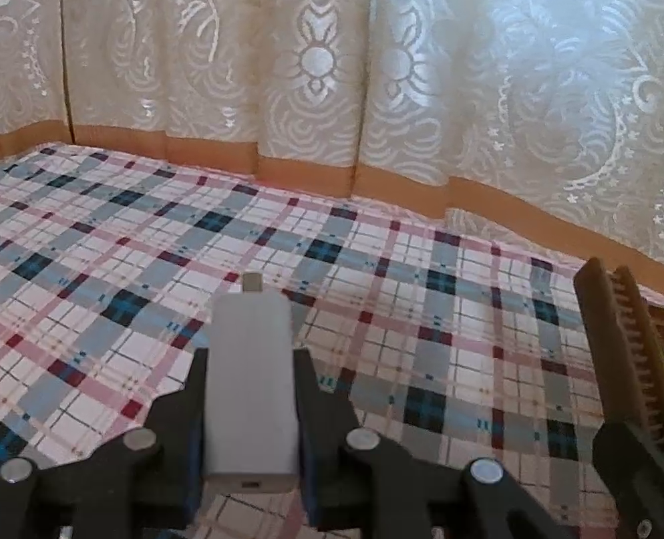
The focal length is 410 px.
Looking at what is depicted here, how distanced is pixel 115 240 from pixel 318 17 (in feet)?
0.719

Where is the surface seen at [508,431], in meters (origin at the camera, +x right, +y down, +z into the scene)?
(0.093, 0.081, 0.184)

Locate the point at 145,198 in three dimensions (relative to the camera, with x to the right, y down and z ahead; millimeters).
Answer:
(-150, -59, 304)

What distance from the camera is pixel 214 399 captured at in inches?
3.42

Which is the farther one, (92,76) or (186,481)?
(92,76)

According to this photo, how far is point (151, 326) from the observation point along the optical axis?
0.199m

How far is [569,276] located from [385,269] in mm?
168

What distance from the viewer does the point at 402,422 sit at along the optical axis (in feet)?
0.589

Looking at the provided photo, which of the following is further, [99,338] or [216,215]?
[216,215]

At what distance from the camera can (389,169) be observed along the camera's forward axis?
32.1 centimetres

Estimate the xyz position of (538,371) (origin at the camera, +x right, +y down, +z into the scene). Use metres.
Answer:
(0.127, 0.061, 0.220)

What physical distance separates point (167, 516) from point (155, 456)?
0.50 inches

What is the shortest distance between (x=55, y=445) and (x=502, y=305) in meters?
0.272

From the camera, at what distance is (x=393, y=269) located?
0.915 feet

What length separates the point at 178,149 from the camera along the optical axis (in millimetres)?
356

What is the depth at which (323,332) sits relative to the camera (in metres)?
0.221

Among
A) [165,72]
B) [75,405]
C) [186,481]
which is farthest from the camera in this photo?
[165,72]

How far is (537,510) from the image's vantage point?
0.200ft

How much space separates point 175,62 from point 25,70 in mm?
196

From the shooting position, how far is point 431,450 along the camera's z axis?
17.0 cm

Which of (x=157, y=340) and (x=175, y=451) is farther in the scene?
(x=157, y=340)

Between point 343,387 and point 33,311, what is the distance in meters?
0.177

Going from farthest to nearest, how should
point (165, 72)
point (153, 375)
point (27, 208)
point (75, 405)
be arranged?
point (165, 72) > point (27, 208) > point (153, 375) > point (75, 405)
